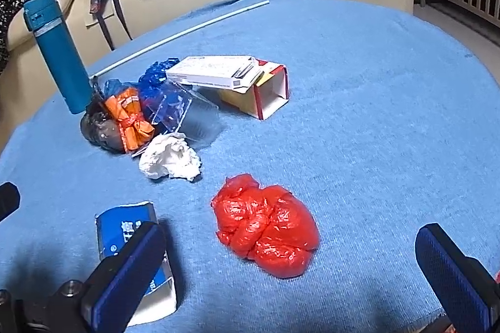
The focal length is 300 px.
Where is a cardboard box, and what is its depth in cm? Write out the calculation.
Position in the image: (268, 93)
Edges: (238, 108), (287, 72)
Span in the image = sqrt((287 - 238)^2 + (108 - 72)^2) = 61 px
Physical span ≈ 7.3 cm
Depth = focal length * physical span / span in the image = 300 * 7.3 / 61 = 35.9 cm
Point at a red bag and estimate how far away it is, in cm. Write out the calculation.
Position in the image: (265, 226)
Edges: (214, 196), (313, 250)
Span in the image = sqrt((313 - 214)^2 + (250 - 196)^2) = 113 px
Physical span ≈ 7.9 cm
Depth = focal length * physical span / span in the image = 300 * 7.9 / 113 = 21.0 cm
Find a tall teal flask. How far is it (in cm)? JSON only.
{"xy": [44, 22], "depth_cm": 34.3}
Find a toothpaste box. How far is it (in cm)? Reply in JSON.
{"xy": [115, 223], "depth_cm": 20.3}
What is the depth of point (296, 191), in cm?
25.9
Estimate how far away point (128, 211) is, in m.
0.213
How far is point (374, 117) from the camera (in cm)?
32.1
